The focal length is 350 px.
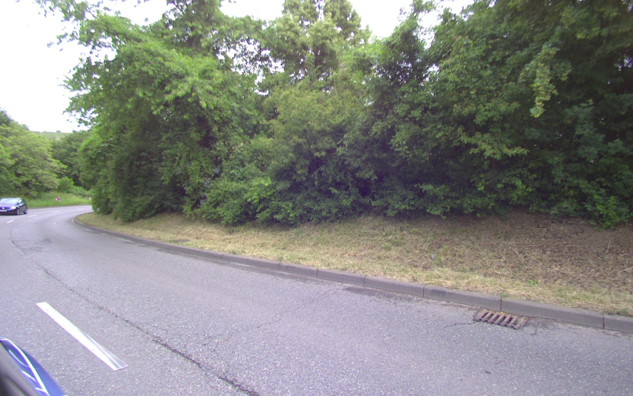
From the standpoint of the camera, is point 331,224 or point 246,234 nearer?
point 331,224

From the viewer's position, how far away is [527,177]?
683cm

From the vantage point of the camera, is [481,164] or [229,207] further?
[229,207]

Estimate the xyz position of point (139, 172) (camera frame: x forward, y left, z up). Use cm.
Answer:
(1806, 921, 129)

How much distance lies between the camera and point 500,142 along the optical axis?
588 cm

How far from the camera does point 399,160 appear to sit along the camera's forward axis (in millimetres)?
8152

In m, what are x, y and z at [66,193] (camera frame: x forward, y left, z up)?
(58.25, 42.03, 0.79)

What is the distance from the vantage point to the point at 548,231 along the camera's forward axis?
6260 mm

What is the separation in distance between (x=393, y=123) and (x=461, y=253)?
9.29 feet

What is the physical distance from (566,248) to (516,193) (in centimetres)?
129

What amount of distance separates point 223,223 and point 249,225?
1.41m

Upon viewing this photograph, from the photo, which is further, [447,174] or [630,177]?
[447,174]

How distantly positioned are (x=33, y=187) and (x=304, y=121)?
188 feet

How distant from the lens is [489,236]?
6707 millimetres

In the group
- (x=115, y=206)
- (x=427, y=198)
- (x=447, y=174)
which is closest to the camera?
(x=427, y=198)

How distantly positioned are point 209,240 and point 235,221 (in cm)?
103

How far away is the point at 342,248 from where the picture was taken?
8.15 meters

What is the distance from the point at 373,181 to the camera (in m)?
8.43

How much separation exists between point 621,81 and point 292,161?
6.68 metres

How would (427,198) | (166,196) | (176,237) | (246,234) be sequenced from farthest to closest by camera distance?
(166,196), (176,237), (246,234), (427,198)

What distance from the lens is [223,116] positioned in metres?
12.7

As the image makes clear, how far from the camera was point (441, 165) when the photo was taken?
7715 mm

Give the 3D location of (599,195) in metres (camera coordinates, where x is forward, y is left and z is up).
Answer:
(6.11, -4.85, 0.04)
